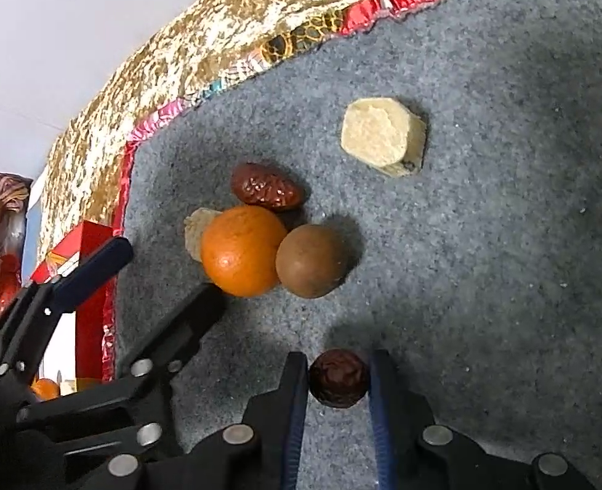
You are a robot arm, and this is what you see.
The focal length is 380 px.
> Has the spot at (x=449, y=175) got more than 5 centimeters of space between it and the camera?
Yes.
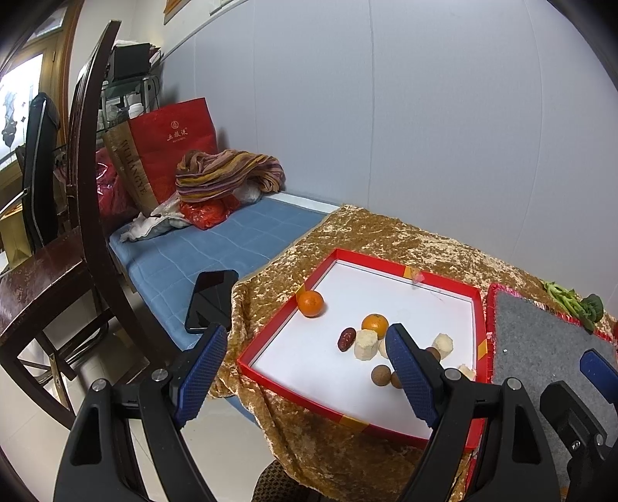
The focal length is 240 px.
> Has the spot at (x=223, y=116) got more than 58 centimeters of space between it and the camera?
Yes.
